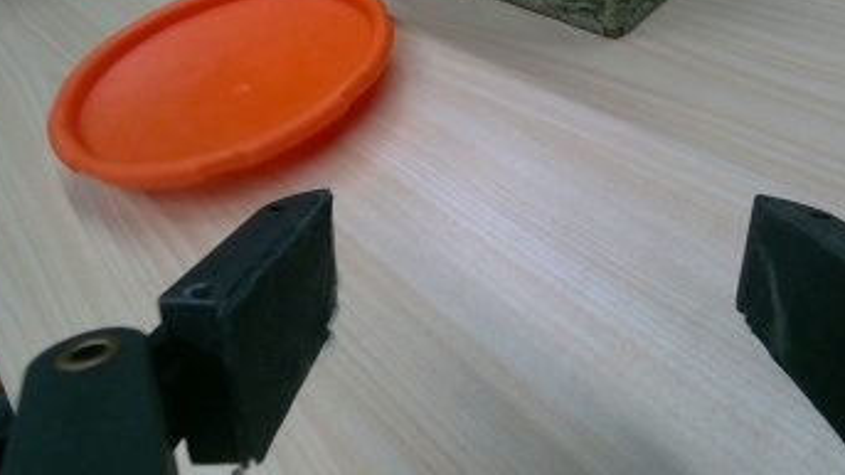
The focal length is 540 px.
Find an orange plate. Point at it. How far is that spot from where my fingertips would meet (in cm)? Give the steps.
Where the fingertips would meet: at (526, 210), depth ≈ 11.2 cm
Orange plate: at (245, 65), depth ≈ 26.0 cm
Ahead = object depth - fingertip depth = 26.0 - 11.2 = 14.8 cm
Right of the fingertips ≈ -12.5 cm
Down from the fingertips ≈ -6.2 cm
Total distance = √(ahead² + right² + down²) = √(14.8² + (-12.5)² + (-6.2)²) = 20.3 cm
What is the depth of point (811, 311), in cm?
7.8
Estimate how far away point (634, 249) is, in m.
0.17
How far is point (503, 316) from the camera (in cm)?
15.8
